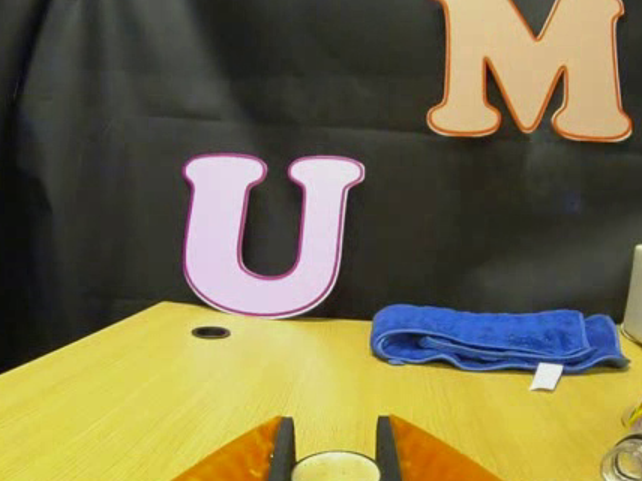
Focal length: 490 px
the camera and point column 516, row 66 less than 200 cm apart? Yep
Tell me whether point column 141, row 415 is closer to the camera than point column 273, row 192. Yep
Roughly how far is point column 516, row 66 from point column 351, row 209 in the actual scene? About 37.9 cm
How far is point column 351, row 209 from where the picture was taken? About 78.3 cm
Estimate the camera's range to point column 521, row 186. About 71.9 cm
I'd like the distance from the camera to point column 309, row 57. About 75.7 cm
